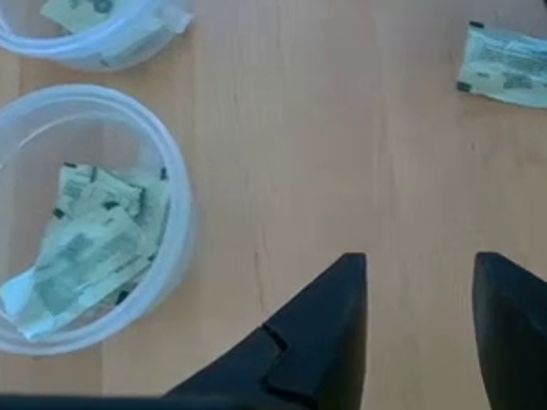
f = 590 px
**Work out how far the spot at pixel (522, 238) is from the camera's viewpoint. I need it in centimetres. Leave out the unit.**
24.4

